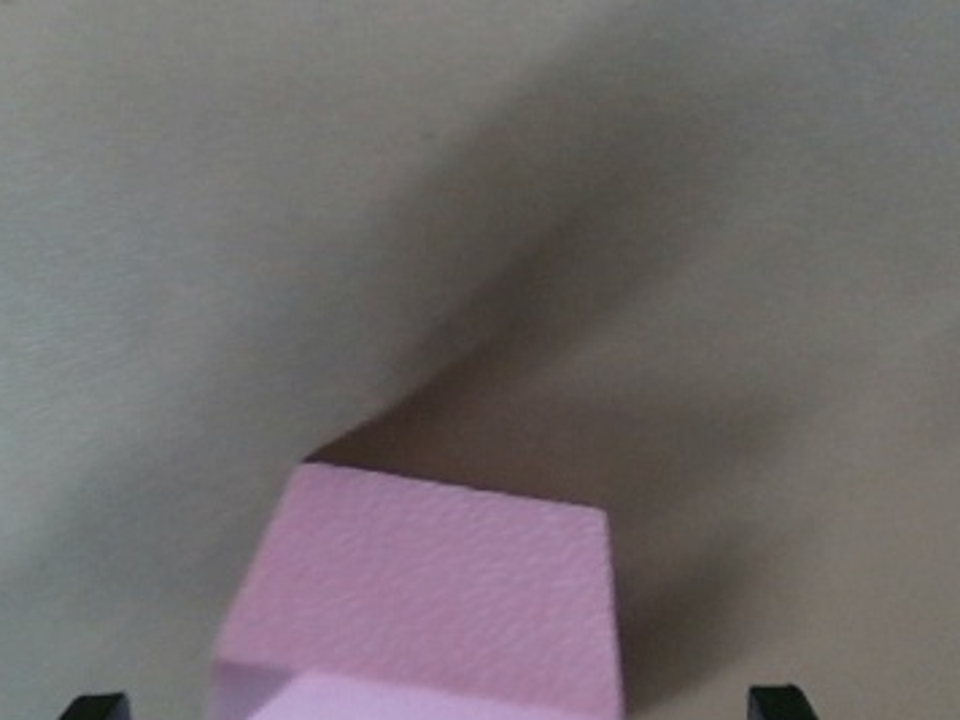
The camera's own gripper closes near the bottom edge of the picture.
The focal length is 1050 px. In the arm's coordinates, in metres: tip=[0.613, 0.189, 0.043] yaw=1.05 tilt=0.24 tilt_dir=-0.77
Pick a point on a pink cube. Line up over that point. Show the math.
Pink cube: pixel (427, 670)
Where the gripper would land: (445, 702)
Error right in the picture ~ -0.001 m
Error up in the picture ~ 0.012 m
Picture right, in the arm's axes = (cos(yaw), sin(yaw)) = (cos(1.05), sin(1.05)) = (0.498, 0.867)
Picture up, in the arm's axes = (-sin(yaw), cos(yaw)) = (-0.867, 0.498)
Move = error right * picture right + error up * picture up = -0.001 * (0.498, 0.867) + 0.012 * (-0.867, 0.498) = (-0.011, 0.005) m
New position = tip + move = (0.613, 0.189) + (-0.011, 0.005) = (0.602, 0.194) m
Distance to move = sqrt((-0.011)**2 + 0.005**2) = 0.012 m
Lined up already (within 0.02 m)? 0.012 < 0.02, so yes
